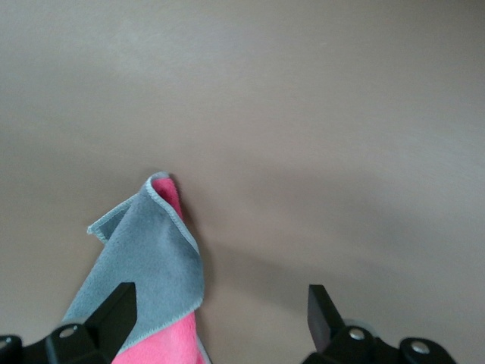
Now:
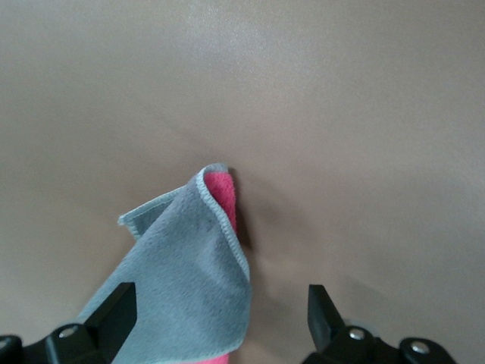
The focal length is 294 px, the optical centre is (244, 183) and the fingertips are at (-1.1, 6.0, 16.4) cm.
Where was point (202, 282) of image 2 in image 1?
[164, 262]
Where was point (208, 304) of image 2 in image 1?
[172, 278]
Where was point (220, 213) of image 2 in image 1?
[168, 207]
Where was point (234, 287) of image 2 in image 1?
[188, 260]
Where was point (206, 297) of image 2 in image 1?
[169, 273]
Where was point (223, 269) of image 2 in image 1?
[178, 248]
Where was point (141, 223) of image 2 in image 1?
[106, 229]
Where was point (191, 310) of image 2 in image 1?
[159, 287]
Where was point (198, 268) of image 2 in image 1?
[159, 253]
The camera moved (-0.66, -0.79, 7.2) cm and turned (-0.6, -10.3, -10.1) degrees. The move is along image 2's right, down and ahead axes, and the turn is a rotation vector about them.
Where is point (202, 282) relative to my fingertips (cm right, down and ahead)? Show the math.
In image 1: (164, 262)
Lens distortion: small
Without the rotation = (164, 262) rotated by (0.6, 10.3, 10.1) degrees = (207, 246)
Shift in y = 246 - 282 = -36 px
Pixels from centre = 246 - 183 = 63 px
Depth = (focal length · move down - pixels from centre · move ahead) / shift = (294 · (-0.79) - 63 · 7.2) / (-36) = (-232.26 - 453.6) / (-36) = -685.86 / (-36) = 19.1 cm
Right of the camera = (x - centre x) · depth / focal length = (202 - 244) · 19.1 / 294 = -2.7 cm
Down from the camera = (y - centre y) · depth / focal length = (282 - 183) · 19.1 / 294 = 6.4 cm
From the fingertips = (right, down, depth) - fingertips = (-2.7, 6.4, 19.1) - (-1.1, 6.0, 16.4) = (-1.6, 0.4, 2.7) cm
Between the fingers? no
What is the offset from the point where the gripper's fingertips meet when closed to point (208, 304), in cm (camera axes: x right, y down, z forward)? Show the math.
In image 1: (172, 278)
Lens distortion: small
Without the rotation = (172, 278) rotated by (0.6, 10.3, 10.1) degrees = (212, 263)
Shift in y = 263 - 304 = -41 px
Pixels from centre = 263 - 183 = 80 px
Depth = (focal length · move down - pixels from centre · move ahead) / shift = (294 · (-0.79) - 80 · 7.2) / (-41) = (-232.26 - 576) / (-41) = -808.26 / (-41) = 19.7 cm
Right of the camera = (x - centre x) · depth / focal length = (208 - 244) · 19.7 / 294 = -2.4 cm
Down from the camera = (y - centre y) · depth / focal length = (304 - 183) · 19.7 / 294 = 8.1 cm
From the fingertips = (right, down, depth) - fingertips = (-2.4, 8.1, 19.7) - (-1.1, 6.0, 16.4) = (-1.3, 2.1, 3.3) cm
Between the fingers? no
